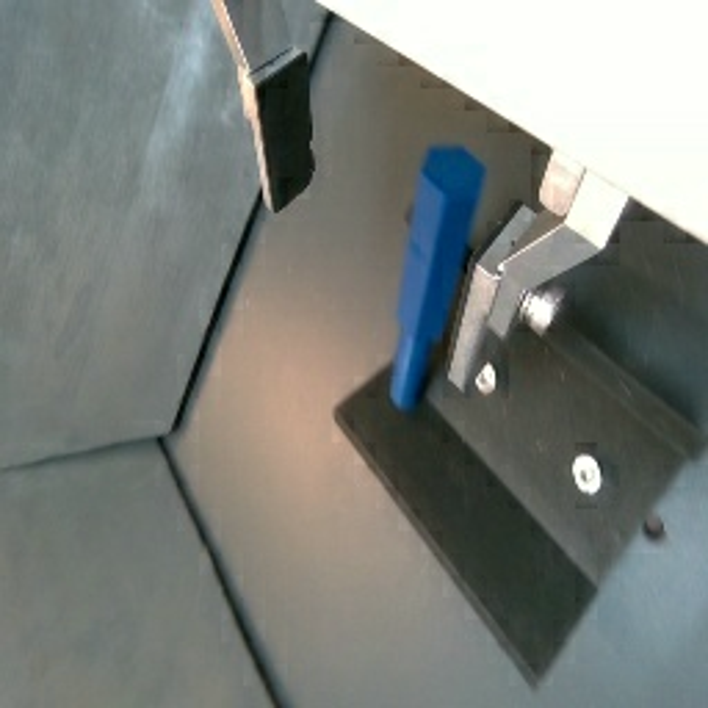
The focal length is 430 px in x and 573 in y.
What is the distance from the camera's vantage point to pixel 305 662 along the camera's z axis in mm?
262

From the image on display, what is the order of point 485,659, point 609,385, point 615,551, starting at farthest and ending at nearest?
point 485,659 → point 615,551 → point 609,385

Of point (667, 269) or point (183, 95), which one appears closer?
point (667, 269)

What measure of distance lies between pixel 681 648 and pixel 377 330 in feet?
0.547

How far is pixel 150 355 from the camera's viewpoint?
33.9 cm

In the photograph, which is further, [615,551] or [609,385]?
[615,551]

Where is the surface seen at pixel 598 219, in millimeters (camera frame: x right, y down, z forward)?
(55, -22, 93)

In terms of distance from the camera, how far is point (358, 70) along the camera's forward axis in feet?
0.888

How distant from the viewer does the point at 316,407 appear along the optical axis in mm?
272

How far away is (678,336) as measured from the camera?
0.165 meters

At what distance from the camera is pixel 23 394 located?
348 mm

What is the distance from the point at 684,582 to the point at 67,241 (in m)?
0.391

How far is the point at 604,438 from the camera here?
17.1 cm

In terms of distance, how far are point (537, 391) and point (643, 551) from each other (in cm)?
6.0

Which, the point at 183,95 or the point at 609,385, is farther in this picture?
the point at 183,95

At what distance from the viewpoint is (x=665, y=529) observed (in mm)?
163

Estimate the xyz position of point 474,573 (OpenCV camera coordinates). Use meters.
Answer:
(0.051, 0.066, 0.172)

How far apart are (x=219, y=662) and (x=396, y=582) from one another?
13.4 cm

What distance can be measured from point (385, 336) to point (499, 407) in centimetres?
7.2

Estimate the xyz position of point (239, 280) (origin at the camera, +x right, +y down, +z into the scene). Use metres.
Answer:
(-0.081, -0.042, 0.327)

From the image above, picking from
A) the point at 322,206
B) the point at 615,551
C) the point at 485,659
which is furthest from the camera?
the point at 322,206

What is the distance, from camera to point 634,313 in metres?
0.174

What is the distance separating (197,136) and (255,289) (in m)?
0.089
